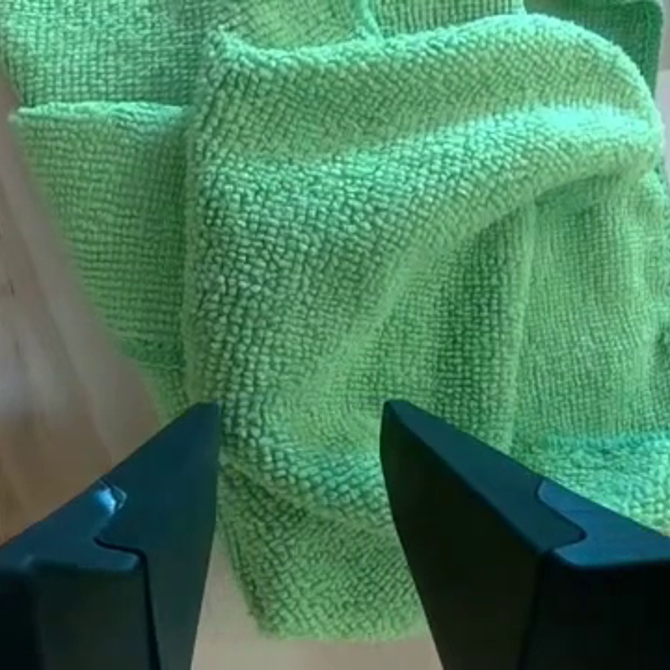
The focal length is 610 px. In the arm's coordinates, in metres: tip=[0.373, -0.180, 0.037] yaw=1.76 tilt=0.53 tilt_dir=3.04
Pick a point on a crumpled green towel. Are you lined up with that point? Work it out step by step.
Crumpled green towel: at (412, 242)
Spot straight below the gripper: (308, 435)
Offset right in the picture ≈ 0.020 m
Offset up in the picture ≈ 0.037 m
Picture right, in the arm's axes = (cos(yaw), sin(yaw)) = (cos(1.76), sin(1.76)) = (-0.188, 0.982)
Picture up, in the arm's axes = (-sin(yaw), cos(yaw)) = (-0.982, -0.188)
Move = offset right * picture right + offset up * picture up = 0.020 * (-0.188, 0.982) + 0.037 * (-0.982, -0.188) = (-0.040, 0.013) m
New position = tip + move = (0.373, -0.180) + (-0.040, 0.013) = (0.333, -0.167) m
Length of the move = sqrt((-0.040)^2 + 0.013^2) = 0.042 m
Lined up (within 0.02 m)? 0.042 >= 0.02, so no
